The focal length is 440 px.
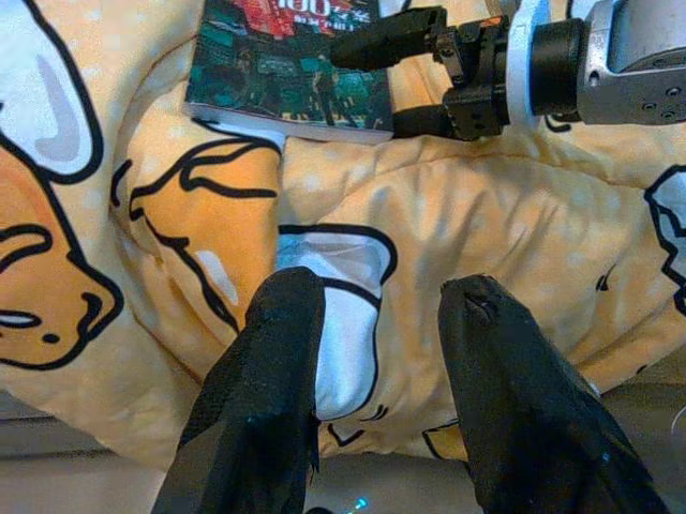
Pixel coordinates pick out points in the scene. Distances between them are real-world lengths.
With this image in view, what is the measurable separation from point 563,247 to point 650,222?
0.220 ft

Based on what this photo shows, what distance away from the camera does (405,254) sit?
0.930 ft

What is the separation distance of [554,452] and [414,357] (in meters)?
0.258

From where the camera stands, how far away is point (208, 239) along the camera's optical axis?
244 mm

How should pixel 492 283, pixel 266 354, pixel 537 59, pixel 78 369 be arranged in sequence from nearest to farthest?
pixel 266 354 < pixel 492 283 < pixel 537 59 < pixel 78 369

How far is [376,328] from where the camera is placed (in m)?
0.288

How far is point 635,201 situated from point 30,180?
38.8 cm

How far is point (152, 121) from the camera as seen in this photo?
0.266 metres

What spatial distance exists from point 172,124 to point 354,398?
20.3 centimetres

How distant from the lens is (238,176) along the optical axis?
0.249 m

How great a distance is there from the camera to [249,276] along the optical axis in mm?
238

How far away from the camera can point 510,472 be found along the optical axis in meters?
0.067

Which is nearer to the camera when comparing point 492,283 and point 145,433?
point 492,283

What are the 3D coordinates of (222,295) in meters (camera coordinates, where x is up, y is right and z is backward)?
(-0.021, -0.070, -0.245)

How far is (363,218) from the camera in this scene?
0.275m

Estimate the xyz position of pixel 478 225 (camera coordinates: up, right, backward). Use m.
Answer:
(0.021, 0.087, -0.287)

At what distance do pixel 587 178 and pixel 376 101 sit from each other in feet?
0.526

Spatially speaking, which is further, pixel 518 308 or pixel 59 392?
pixel 59 392

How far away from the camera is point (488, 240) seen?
29.0 cm

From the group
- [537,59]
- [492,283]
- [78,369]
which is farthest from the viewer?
[78,369]

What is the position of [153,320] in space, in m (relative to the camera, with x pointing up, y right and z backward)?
(-0.042, -0.129, -0.292)

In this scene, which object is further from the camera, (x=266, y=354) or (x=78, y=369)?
(x=78, y=369)

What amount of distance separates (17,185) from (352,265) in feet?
0.652
